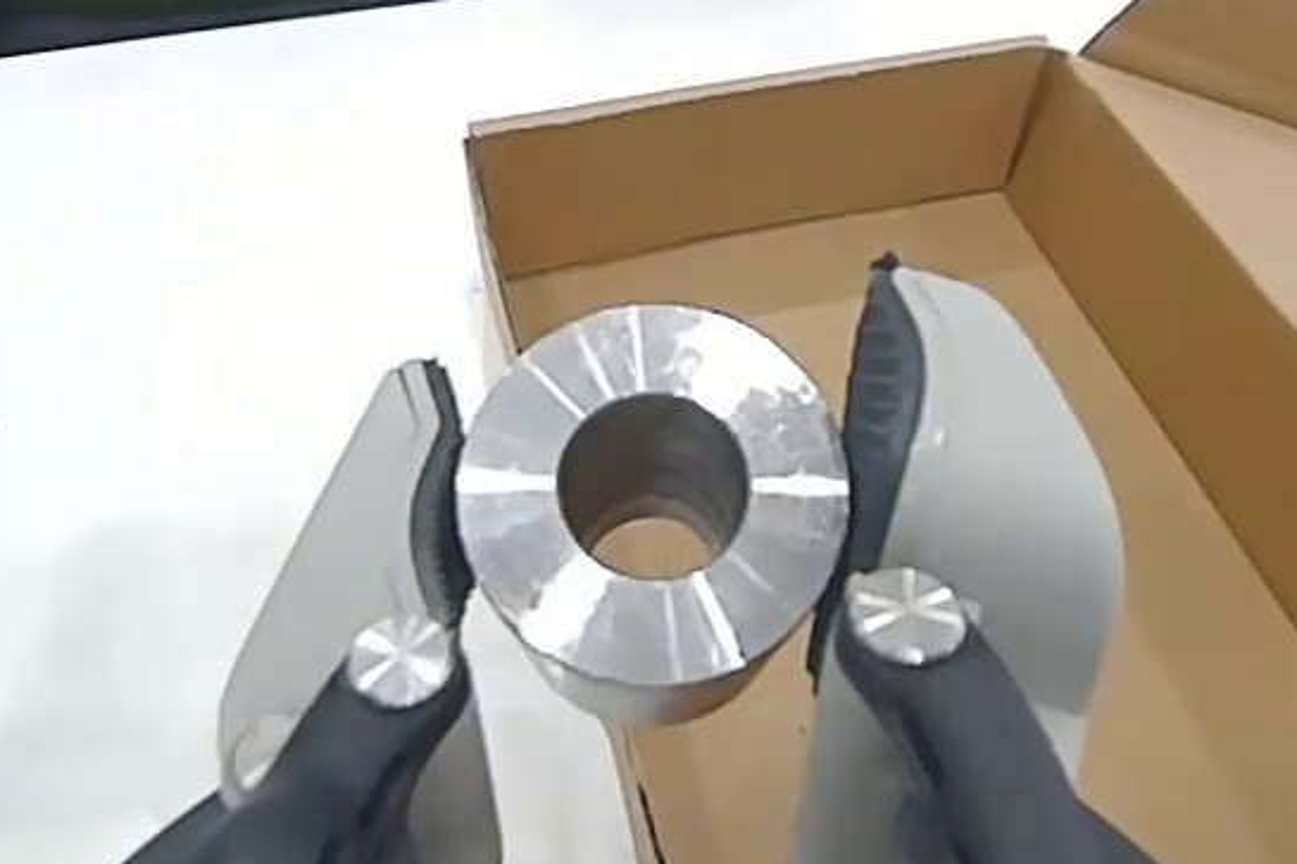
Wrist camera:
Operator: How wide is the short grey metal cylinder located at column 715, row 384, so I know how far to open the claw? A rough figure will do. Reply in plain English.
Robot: That'd be about 4 cm.
